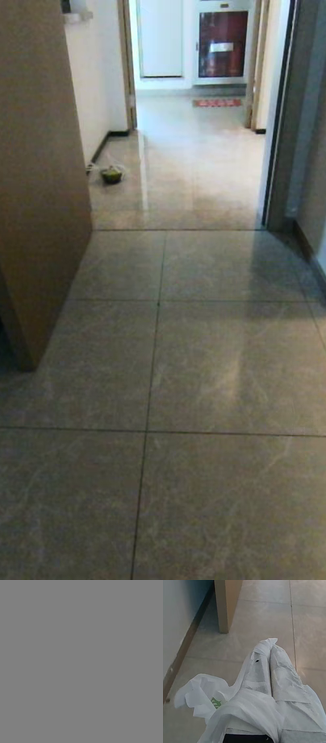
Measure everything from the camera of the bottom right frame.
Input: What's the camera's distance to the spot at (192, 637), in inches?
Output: 45.7 inches
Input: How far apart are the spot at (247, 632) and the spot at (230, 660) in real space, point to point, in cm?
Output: 24.8 centimetres
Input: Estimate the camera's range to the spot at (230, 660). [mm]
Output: 1069 millimetres
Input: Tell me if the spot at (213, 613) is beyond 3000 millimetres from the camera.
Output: no
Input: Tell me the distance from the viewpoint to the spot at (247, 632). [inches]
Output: 48.2 inches
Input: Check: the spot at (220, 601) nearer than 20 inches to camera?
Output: no
